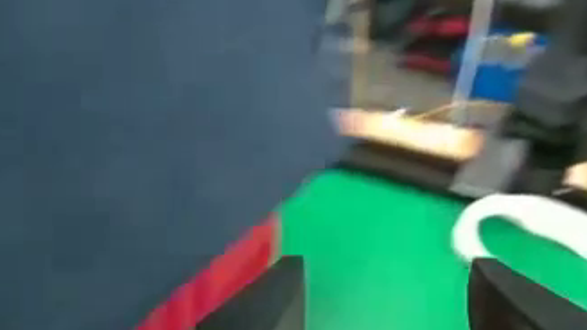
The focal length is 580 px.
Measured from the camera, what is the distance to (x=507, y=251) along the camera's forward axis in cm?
55.9

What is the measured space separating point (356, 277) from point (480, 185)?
0.633 feet

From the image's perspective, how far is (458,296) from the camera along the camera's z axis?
50.8 cm

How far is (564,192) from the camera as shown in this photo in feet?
2.000

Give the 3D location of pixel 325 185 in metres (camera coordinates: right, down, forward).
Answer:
(0.038, 0.024, 0.662)

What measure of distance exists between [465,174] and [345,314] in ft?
0.813

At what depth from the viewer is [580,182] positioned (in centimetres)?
62.8

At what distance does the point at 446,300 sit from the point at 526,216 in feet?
0.489

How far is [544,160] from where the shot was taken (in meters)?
0.589

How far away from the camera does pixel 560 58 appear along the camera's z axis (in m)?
0.526

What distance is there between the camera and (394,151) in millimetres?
709

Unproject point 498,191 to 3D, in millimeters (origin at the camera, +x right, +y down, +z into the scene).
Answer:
(222, 28, 620)

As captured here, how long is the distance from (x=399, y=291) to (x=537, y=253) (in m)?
0.152

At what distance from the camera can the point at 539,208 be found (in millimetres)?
584

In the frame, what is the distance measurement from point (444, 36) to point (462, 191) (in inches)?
99.33

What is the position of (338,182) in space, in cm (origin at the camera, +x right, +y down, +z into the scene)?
(5.2, 2.0, 66.6)

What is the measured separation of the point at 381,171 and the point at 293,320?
1.951 ft

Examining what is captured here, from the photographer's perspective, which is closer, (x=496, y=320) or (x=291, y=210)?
(x=496, y=320)

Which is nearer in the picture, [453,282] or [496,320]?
[496,320]

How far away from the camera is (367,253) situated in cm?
55.8
